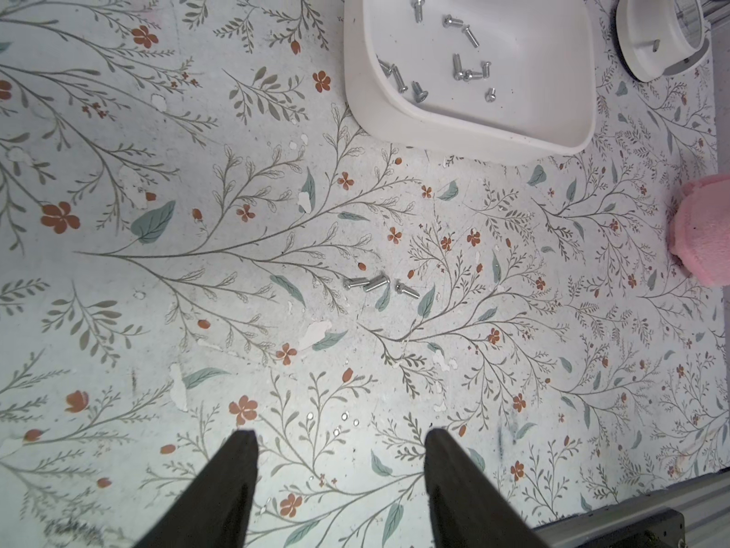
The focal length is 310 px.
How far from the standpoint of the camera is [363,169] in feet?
0.864

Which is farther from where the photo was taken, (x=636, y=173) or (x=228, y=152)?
(x=636, y=173)

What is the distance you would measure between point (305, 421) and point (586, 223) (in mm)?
384

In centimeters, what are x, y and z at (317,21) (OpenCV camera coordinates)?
(-4.0, -19.7, 25.2)

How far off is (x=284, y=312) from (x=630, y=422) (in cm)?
45.8

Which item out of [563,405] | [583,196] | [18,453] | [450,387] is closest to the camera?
[18,453]

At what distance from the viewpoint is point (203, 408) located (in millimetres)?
201

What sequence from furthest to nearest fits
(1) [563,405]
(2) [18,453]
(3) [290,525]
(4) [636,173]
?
(4) [636,173] > (1) [563,405] > (3) [290,525] > (2) [18,453]

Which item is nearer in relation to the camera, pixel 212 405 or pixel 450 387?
pixel 212 405

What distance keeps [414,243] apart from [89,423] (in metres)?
0.260

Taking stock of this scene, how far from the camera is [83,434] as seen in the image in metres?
0.172

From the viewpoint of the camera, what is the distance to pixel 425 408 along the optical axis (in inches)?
10.96

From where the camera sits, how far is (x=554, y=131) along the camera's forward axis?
33.4 cm

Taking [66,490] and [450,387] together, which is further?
[450,387]

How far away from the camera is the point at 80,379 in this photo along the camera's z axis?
173 mm

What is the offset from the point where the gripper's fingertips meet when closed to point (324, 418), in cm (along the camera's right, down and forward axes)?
(-2.6, 5.5, 14.2)

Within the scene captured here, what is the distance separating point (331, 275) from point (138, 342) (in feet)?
0.448

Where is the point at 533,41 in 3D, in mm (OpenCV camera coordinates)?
(178, -232, 338)

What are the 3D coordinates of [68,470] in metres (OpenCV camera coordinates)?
(-0.173, 0.107, 0.168)

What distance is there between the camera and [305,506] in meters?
0.228

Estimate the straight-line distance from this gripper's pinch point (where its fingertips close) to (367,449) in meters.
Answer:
0.179

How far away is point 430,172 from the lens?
0.960ft

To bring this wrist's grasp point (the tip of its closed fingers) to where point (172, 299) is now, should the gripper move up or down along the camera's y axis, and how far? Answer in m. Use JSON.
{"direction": "up", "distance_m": 0.034}

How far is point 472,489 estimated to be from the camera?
0.070 metres

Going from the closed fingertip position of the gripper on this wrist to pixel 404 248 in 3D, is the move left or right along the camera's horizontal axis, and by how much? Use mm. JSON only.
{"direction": "right", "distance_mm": 40}

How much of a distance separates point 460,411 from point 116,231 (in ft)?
1.003

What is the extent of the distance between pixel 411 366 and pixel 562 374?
0.201 m
